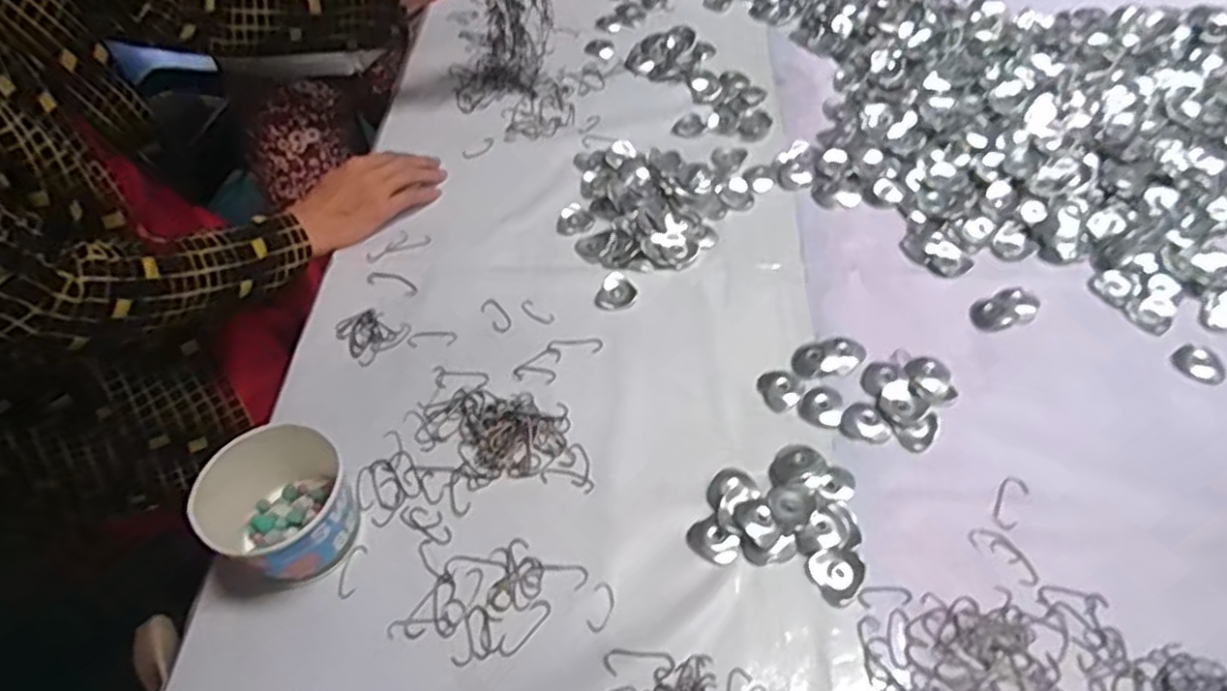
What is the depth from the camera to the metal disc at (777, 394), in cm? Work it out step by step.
Edge pixels: (756, 389), (804, 389)
Actual size across the view ≈ 3.9 cm
Size in the image = 804 − 756 = 48 px
Focal length ≈ 730 px
Distance from the camera = focal length × actual size / size in the image = 730 × 3.9 / 48 = 59.3 cm
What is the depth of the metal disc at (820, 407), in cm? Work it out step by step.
Edge pixels: (797, 408), (842, 408)
Actual size across the view ≈ 3.6 cm
Size in the image = 842 − 797 = 45 px
Distance from the camera = focal length × actual size / size in the image = 730 × 3.6 / 45 = 58.4 cm
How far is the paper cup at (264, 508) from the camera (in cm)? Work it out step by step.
Edge pixels: (186, 511), (359, 511)
Actual size across the view ≈ 11.9 cm
Size in the image = 359 − 186 = 173 px
Distance from the camera = focal length × actual size / size in the image = 730 × 11.9 / 173 = 50.2 cm
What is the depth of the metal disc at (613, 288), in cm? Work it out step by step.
Edge pixels: (596, 292), (638, 292)
Actual size across the view ≈ 3.8 cm
Size in the image = 638 − 596 = 42 px
Distance from the camera = focal length × actual size / size in the image = 730 × 3.8 / 42 = 66.0 cm
